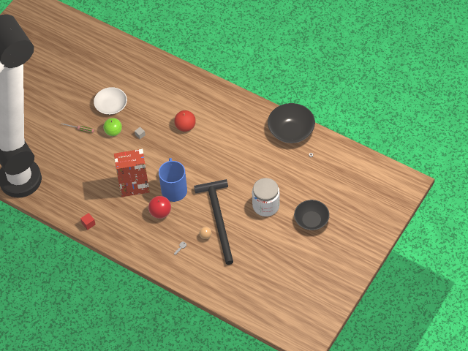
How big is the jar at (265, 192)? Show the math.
Physical size: about 12.6 cm
Endpoints: (265, 178), (265, 216)
Size in the image = 216 - 178 = 38 px
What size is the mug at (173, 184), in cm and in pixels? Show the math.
Physical size: about 14.7 cm
Endpoints: (169, 158), (176, 201)
Size in the image = sqrt((176 - 169)^2 + (201 - 158)^2) = 44 px
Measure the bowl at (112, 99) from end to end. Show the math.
Physical size: about 11.2 cm
Endpoints: (95, 108), (124, 93)
Size in the image = sqrt((124 - 95)^2 + (108 - 93)^2) = 33 px
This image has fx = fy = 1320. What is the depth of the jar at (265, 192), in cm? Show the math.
Depth = focal length * physical size / size in the image = 1320 * 12.6 / 38 = 437.7 cm
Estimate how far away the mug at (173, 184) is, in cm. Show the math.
Depth = focal length * physical size / size in the image = 1320 * 14.7 / 44 = 441.0 cm
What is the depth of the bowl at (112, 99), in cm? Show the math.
Depth = focal length * physical size / size in the image = 1320 * 11.2 / 33 = 448.0 cm
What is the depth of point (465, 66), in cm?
550.0
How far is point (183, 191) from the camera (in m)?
4.32
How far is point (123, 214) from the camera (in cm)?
431.3
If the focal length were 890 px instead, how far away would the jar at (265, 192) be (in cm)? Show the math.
Depth = focal length * physical size / size in the image = 890 * 12.6 / 38 = 295.1 cm
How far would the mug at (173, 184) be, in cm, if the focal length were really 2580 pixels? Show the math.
Depth = focal length * physical size / size in the image = 2580 * 14.7 / 44 = 862.0 cm
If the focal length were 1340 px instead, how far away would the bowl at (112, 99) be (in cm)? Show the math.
Depth = focal length * physical size / size in the image = 1340 * 11.2 / 33 = 454.8 cm
